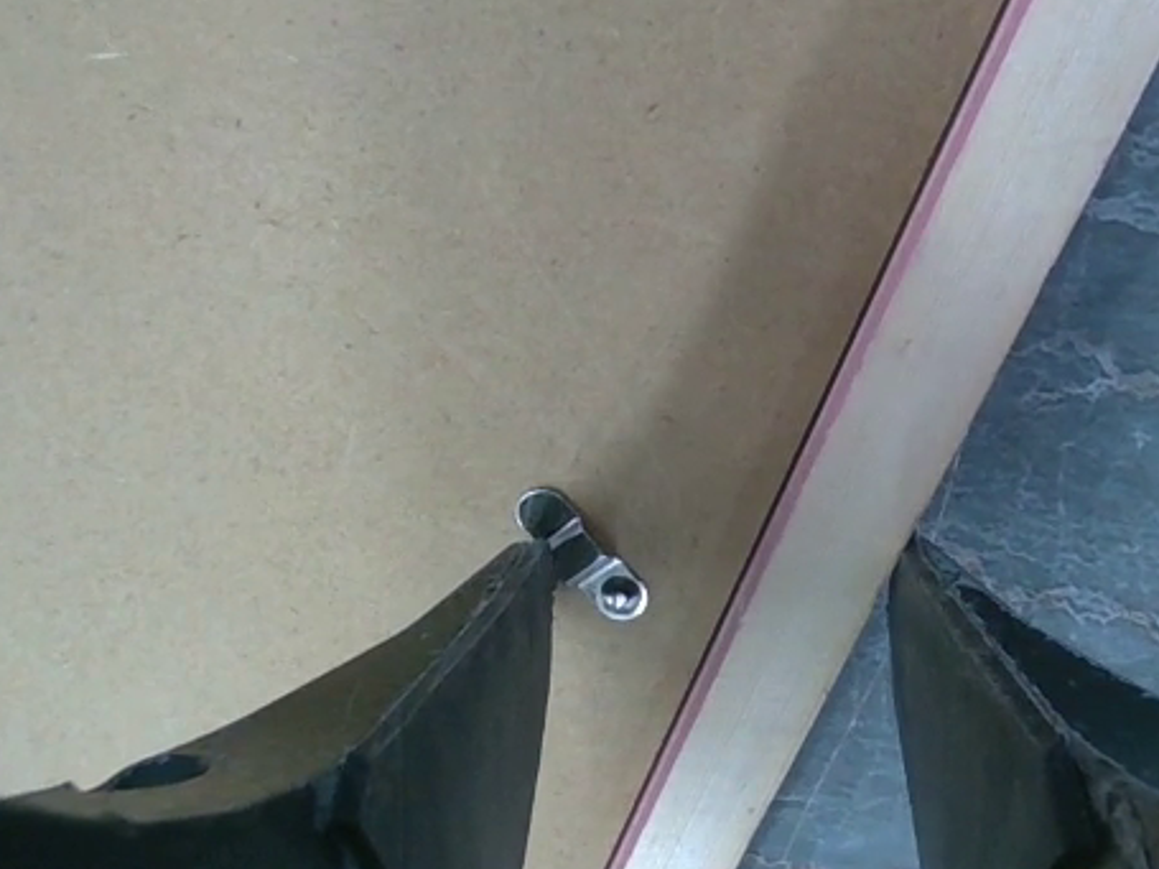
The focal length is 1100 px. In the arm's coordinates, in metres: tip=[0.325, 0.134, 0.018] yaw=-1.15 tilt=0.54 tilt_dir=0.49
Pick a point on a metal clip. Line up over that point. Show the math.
Metal clip: at (551, 521)
Spot straight below the gripper: (721, 540)
Error right in the picture ≈ -0.024 m
Error up in the picture ≈ 0.002 m
Picture right, in the arm's axes = (cos(yaw), sin(yaw)) = (cos(-1.15), sin(-1.15)) = (0.408, -0.913)
Picture up, in the arm's axes = (-sin(yaw), cos(yaw)) = (0.913, 0.408)
Move = error right × picture right + error up × picture up = -0.024 × (0.408, -0.913) + 0.002 × (0.913, 0.408) = (-0.008, 0.023) m
Goal = tip + move = (0.325, 0.134) + (-0.008, 0.023) = (0.317, 0.157) m
Distance to move = √((-0.008)² + 0.023²) = 0.024 m
Lined up before moving (within 0.02 m)? 0.024 ≥ 0.02, so no
